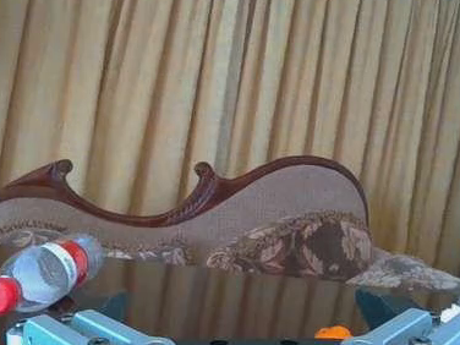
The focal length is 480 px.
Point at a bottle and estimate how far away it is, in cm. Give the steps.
Location: (40, 274)
Opposite edges: (24, 248), (56, 300)
Size in pixels = √((56 − 24)² + (300 − 248)²) = 61 px
Real size ≈ 6.7 cm
Distance from the camera = focal length × real size ÷ size in pixels = 480 × 6.7 ÷ 61 = 52.7 cm
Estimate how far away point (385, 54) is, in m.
2.803
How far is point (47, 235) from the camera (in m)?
1.622
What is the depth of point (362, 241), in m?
1.916
